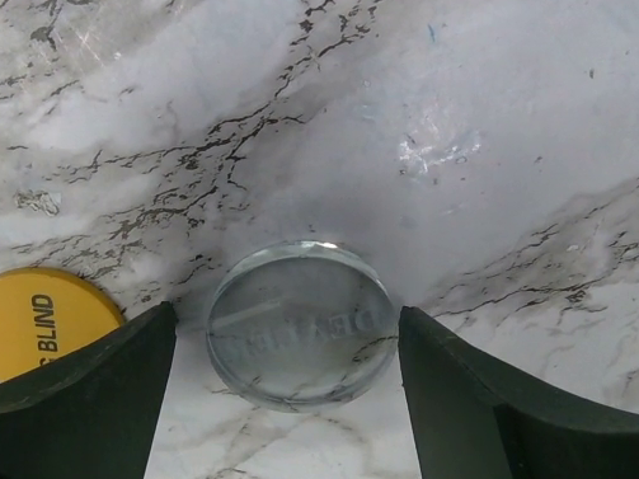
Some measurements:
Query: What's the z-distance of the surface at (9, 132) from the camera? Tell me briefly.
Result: Depth: 4.9 inches.
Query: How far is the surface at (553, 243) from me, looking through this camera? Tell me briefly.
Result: The surface at (553, 243) sits about 5.8 inches away.
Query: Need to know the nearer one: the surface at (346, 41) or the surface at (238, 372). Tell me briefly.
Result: the surface at (346, 41)
